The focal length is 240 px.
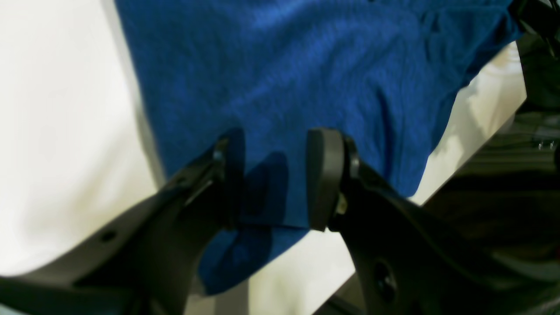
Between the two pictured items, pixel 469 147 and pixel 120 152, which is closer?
pixel 120 152

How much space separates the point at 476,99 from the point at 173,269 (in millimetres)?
442

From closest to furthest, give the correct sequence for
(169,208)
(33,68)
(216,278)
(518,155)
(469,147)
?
(169,208) < (33,68) < (216,278) < (469,147) < (518,155)

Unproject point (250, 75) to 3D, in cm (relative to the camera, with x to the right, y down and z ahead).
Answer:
(-2.2, -5.3, 15.0)

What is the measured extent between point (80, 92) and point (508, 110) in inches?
23.68

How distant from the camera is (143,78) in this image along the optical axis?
0.12 metres

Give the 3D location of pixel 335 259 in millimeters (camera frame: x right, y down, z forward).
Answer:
(42, 82, 195)

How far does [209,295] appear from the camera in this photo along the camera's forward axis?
0.464ft

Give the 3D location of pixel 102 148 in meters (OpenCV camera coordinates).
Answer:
(-0.088, -0.006, 0.114)

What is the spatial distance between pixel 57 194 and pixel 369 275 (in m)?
0.14

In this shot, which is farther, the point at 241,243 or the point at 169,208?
the point at 241,243

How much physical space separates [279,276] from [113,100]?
5.76 inches

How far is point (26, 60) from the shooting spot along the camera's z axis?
0.324ft

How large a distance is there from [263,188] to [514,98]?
557 millimetres

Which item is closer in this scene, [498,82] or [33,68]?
[33,68]

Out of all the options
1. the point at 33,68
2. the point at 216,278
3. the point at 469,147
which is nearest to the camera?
the point at 33,68

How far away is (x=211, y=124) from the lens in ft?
0.46

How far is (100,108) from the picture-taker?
0.11 m

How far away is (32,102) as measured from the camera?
0.328 ft

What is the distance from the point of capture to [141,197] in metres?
0.12

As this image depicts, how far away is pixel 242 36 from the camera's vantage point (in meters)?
0.15

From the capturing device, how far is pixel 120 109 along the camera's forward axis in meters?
0.12

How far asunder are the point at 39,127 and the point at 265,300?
15.7 cm
